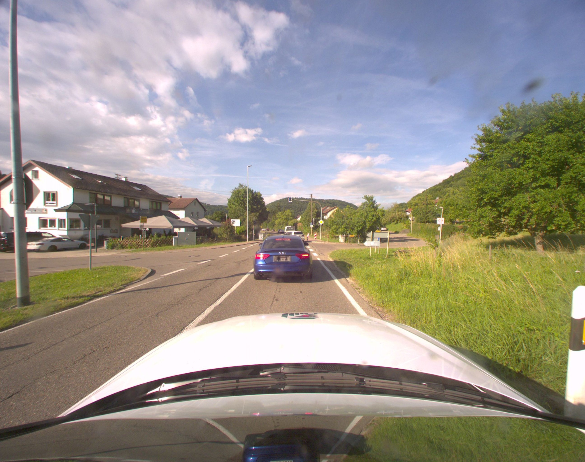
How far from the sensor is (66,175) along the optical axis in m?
27.8

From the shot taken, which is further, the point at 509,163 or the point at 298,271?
the point at 509,163

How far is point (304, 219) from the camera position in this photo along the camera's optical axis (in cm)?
5713

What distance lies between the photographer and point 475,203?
11.6 m

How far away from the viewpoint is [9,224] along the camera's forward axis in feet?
89.0

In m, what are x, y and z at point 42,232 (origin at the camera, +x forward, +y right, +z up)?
(26.46, -30.71, -0.29)

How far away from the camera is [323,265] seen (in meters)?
9.49

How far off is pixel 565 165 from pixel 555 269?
7.82 m

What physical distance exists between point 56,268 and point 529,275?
1979cm

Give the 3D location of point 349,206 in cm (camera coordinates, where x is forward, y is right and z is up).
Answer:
(3025, 737, 321)

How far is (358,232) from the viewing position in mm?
28922

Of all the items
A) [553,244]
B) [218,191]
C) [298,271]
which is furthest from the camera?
[218,191]

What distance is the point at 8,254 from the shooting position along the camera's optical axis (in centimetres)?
2052

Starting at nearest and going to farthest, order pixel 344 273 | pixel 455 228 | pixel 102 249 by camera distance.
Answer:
pixel 344 273
pixel 102 249
pixel 455 228

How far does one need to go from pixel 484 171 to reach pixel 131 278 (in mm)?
16148

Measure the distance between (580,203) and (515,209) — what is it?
196cm

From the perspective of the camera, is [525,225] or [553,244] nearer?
[525,225]

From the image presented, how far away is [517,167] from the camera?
35.2 ft

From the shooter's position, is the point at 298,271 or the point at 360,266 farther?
the point at 360,266

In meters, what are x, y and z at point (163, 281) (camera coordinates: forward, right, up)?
(7.04, -4.28, -1.64)

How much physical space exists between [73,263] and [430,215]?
53.3 m

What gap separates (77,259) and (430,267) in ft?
74.7

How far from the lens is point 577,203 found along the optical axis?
29.4 ft
